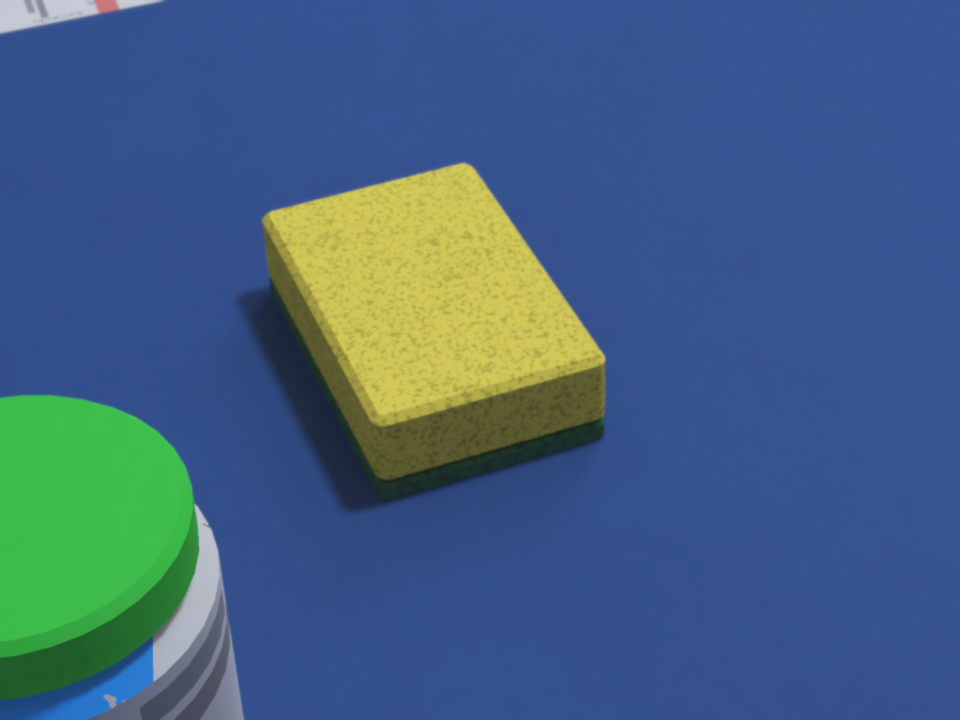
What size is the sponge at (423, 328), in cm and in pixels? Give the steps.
Actual span ≈ 7.2 cm
Edges: (308, 362), (557, 289)
Apparent span = √((557 − 308)² + (362 − 289)²) = 259 px
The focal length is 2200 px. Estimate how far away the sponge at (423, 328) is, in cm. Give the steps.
Distance = focal length × actual span ÷ apparent span = 2200 × 7.2 ÷ 259 = 61.2 cm
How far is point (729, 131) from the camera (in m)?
0.691
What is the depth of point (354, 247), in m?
0.603
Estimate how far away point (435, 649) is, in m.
0.527
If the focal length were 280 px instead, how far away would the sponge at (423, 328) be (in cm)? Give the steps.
Distance = focal length × actual span ÷ apparent span = 280 × 7.2 ÷ 259 = 7.8 cm
